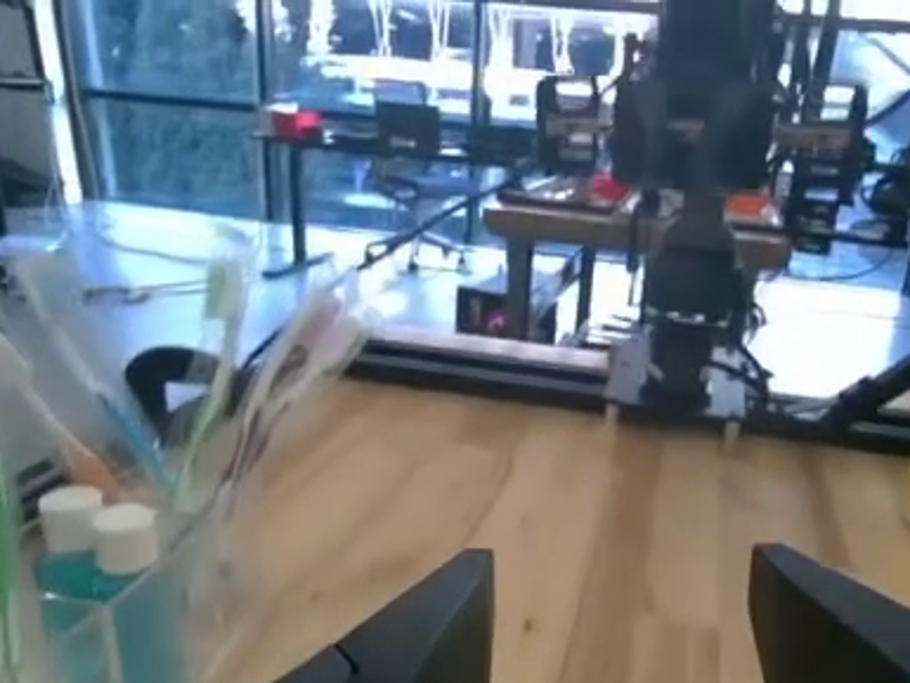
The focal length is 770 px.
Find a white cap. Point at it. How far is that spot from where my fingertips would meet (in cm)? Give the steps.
Where the fingertips would meet: pixel (631, 566), depth ≈ 11.0 cm
White cap: pixel (126, 544), depth ≈ 30.1 cm
Ahead = object depth - fingertip depth = 30.1 - 11.0 = 19.1 cm
Right of the fingertips ≈ -18.2 cm
Down from the fingertips ≈ 2.5 cm
Straight-line distance = √(ahead² + right² + down²) = √(19.1² + (-18.2)² + 2.5²) = 26.5 cm
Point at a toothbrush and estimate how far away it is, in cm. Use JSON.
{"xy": [91, 471], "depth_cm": 33.3}
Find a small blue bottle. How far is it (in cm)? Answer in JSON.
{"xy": [143, 594], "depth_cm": 31.2}
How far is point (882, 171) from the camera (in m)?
1.829
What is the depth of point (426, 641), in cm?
7.2
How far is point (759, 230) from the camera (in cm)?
186.8
